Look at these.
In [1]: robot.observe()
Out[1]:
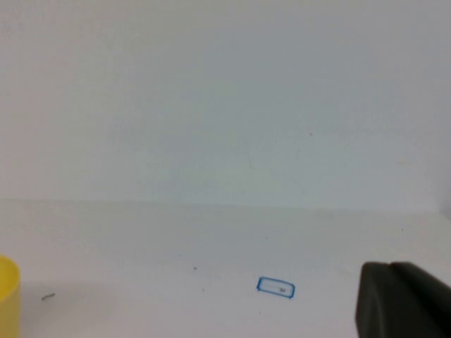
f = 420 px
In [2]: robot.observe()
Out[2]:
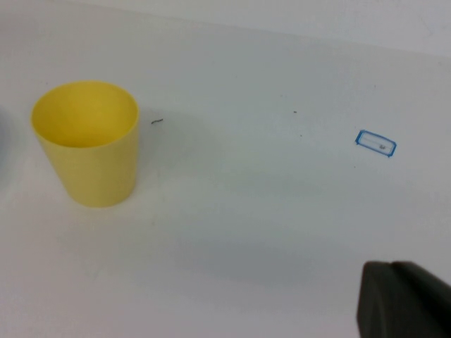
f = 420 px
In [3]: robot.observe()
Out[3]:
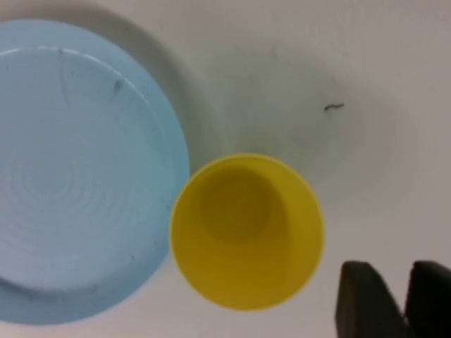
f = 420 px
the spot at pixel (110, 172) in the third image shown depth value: 292 mm
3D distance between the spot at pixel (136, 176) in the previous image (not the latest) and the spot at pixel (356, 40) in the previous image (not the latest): 384 mm
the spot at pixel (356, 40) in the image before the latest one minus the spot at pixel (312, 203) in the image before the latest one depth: 197 mm
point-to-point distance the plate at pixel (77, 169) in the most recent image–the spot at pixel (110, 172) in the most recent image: 22 mm
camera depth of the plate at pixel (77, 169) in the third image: 290 mm
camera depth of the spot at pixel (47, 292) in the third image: 297 mm
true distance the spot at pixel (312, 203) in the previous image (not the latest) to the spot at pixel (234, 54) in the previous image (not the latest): 247 mm
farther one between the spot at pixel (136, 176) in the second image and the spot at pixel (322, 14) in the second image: the spot at pixel (322, 14) in the second image
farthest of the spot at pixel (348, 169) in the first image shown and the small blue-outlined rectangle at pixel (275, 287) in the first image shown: the spot at pixel (348, 169) in the first image shown
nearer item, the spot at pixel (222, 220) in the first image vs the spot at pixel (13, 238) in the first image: the spot at pixel (13, 238) in the first image
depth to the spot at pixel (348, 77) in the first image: 582 mm
